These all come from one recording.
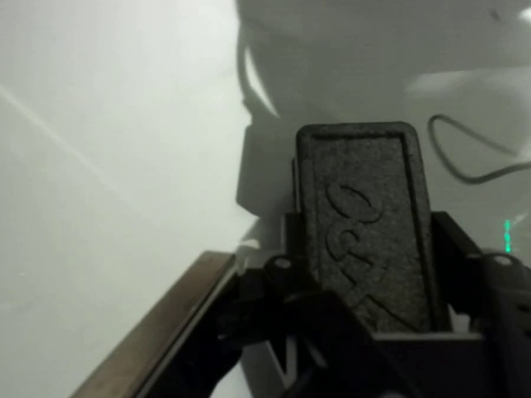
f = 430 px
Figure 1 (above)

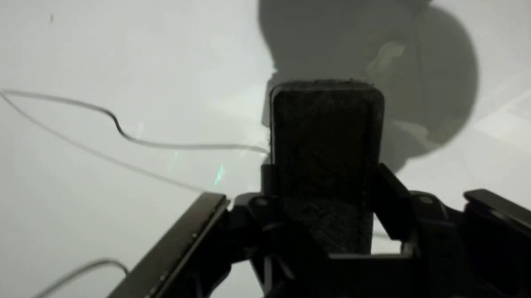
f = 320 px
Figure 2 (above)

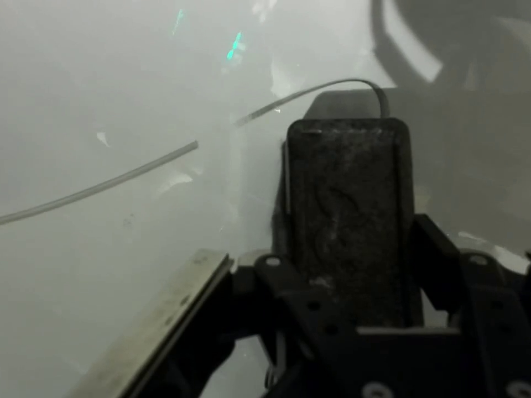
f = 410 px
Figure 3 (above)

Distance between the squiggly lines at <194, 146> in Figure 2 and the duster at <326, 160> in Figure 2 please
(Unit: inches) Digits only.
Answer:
7.8
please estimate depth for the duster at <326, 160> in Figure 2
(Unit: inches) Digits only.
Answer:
6.4
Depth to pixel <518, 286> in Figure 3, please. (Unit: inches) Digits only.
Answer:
4.7
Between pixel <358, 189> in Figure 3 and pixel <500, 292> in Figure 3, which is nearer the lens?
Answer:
pixel <500, 292> in Figure 3
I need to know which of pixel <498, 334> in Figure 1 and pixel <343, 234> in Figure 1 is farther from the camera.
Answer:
pixel <343, 234> in Figure 1
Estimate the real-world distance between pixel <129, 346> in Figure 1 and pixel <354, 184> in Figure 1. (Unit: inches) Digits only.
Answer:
3.9
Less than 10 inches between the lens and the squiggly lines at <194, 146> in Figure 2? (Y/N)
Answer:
N
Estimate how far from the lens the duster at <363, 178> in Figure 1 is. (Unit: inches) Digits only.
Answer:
6.4
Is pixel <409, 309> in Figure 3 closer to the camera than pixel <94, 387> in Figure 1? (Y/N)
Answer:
N
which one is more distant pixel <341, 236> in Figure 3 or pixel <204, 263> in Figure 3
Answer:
pixel <341, 236> in Figure 3
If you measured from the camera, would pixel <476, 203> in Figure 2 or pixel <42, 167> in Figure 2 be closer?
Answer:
pixel <476, 203> in Figure 2
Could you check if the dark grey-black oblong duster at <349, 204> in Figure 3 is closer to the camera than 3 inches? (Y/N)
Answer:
N
